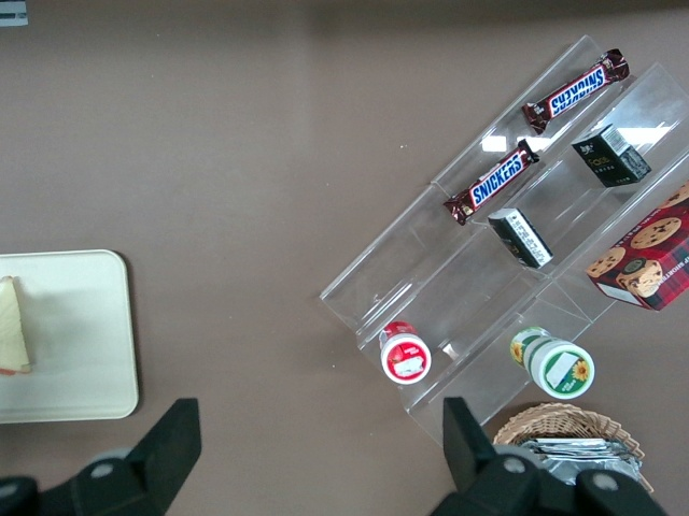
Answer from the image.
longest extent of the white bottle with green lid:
9.0 cm.
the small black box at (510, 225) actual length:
7.6 cm.
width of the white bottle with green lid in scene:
4.8 cm.
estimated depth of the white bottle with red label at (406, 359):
43.0 cm.
